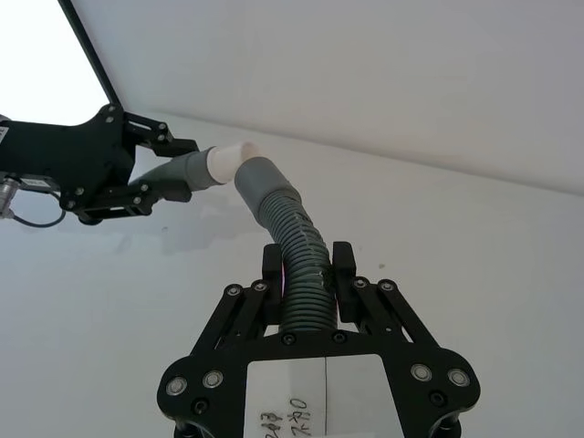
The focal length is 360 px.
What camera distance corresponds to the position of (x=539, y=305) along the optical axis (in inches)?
10.78

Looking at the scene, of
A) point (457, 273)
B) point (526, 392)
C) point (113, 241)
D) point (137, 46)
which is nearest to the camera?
point (526, 392)

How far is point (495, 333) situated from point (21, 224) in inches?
22.21

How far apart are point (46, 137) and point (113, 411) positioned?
210mm

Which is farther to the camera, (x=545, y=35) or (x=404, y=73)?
(x=404, y=73)

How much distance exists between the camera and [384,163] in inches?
17.22

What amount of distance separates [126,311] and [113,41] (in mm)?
466

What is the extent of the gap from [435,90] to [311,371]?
33.6 cm

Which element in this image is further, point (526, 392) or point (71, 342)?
point (71, 342)

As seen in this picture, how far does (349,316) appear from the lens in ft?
0.49

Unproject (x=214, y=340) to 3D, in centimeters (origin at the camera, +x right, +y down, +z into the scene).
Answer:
(-2.9, 4.5, 13.2)

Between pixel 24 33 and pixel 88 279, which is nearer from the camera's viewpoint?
pixel 88 279

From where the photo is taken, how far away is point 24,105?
2.150ft

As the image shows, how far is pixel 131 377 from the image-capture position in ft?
0.95

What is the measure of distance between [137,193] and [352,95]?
11.00 inches

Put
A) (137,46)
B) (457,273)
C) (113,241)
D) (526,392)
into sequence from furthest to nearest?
(137,46) → (113,241) → (457,273) → (526,392)

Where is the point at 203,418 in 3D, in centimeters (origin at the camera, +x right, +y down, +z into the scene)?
(-2.4, 5.3, 9.4)

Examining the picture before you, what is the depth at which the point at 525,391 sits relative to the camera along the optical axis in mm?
236

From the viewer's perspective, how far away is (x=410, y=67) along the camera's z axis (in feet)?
1.17

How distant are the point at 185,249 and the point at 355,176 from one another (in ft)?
0.69

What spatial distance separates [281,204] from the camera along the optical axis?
7.00 inches

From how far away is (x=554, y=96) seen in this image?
30.6cm

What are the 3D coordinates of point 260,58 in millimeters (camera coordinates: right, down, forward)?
(-42, -201, 447)
